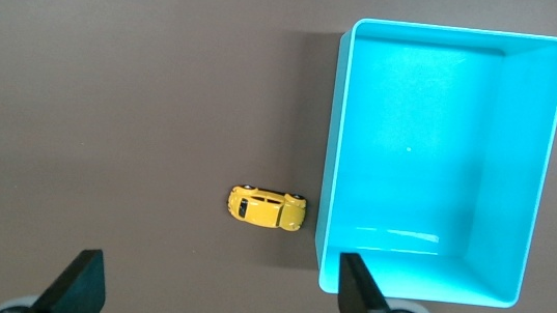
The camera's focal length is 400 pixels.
[request] Along the gripper's pointing direction, how far is the fingertip plane from the yellow beetle car @ column 256, row 206?
A) 0.767 m
B) 0.079 m
C) 0.169 m
D) 0.360 m
[reply] D) 0.360 m
[request] What is the lateral distance, with direction, from the gripper tips to the yellow beetle car @ column 256, row 206?
A) left by 0.021 m
B) right by 0.021 m
[reply] B) right by 0.021 m
